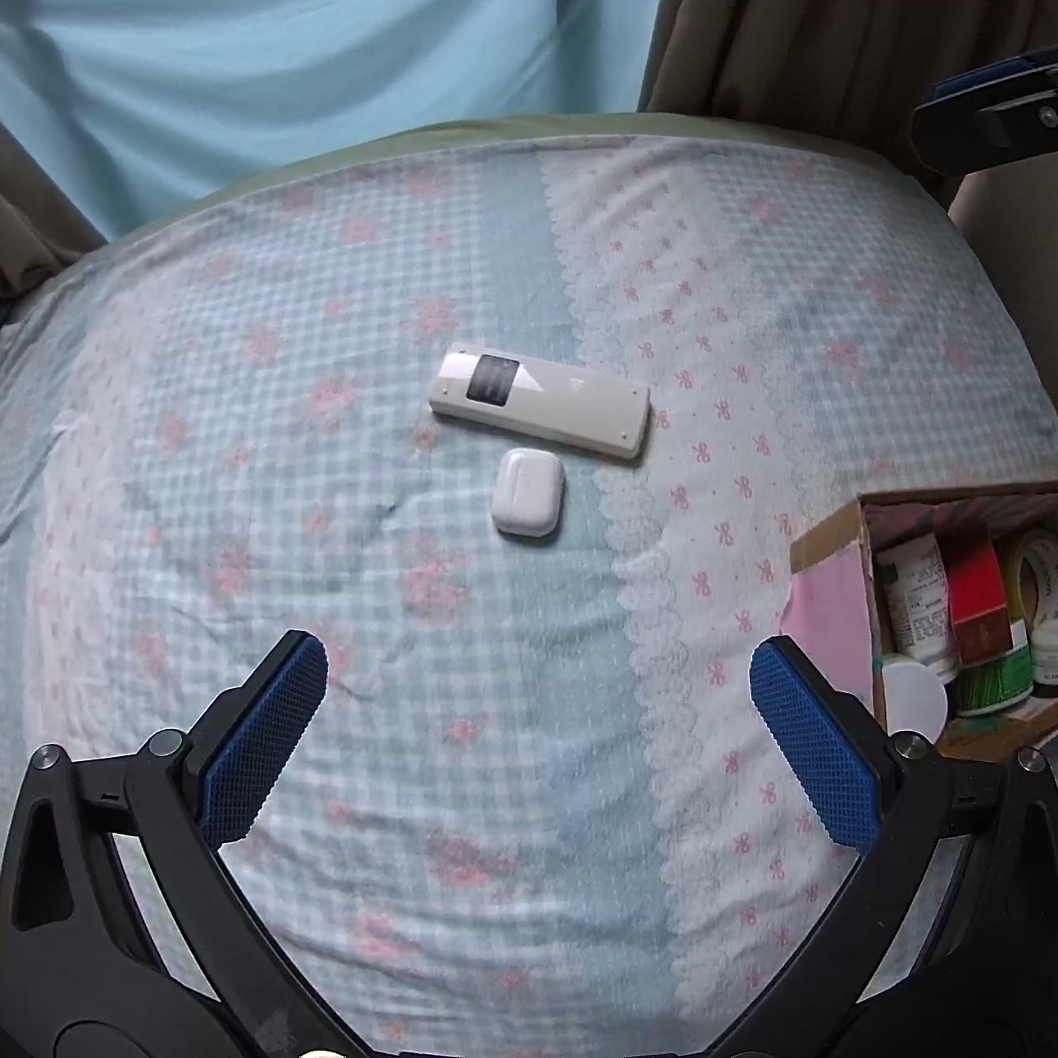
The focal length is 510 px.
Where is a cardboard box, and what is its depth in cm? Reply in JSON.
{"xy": [884, 522], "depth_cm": 26.1}
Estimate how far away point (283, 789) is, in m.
0.27
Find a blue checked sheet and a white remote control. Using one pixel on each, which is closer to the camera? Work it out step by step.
Blue checked sheet: at (538, 826), depth ≈ 26.1 cm
White remote control: at (583, 408), depth ≈ 34.6 cm
Depths: 26.1 < 34.6
Answer: blue checked sheet
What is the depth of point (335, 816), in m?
0.26
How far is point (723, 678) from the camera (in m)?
0.29
